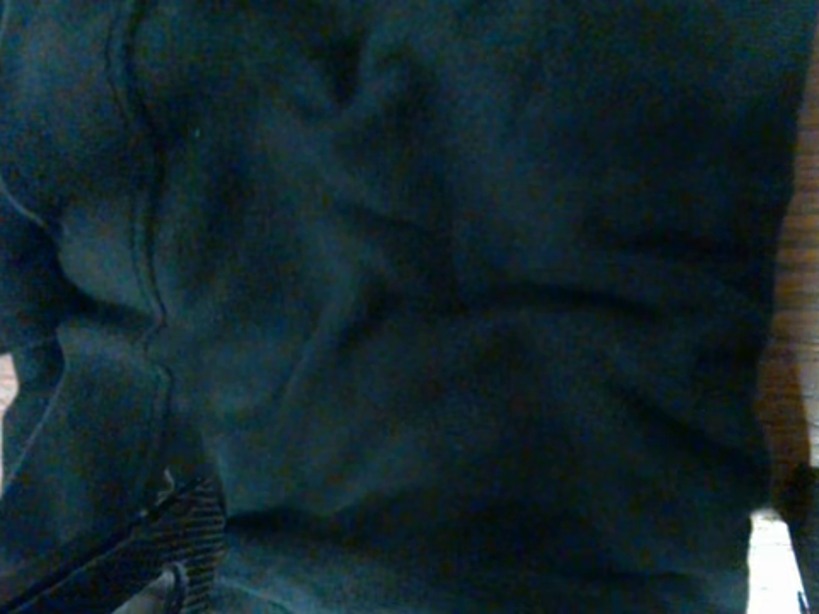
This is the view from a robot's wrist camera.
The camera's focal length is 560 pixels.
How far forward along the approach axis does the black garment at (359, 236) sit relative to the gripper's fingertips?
2 centimeters.

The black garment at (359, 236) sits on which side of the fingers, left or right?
Left.

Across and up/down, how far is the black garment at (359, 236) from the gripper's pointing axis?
2 centimeters left; 4 centimeters up.

